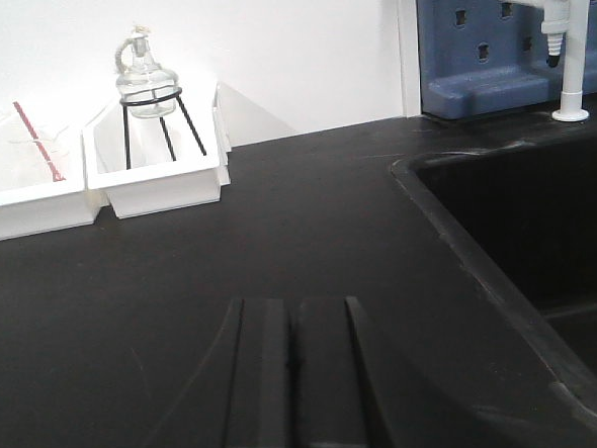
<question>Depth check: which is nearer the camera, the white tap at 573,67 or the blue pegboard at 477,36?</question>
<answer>the white tap</answer>
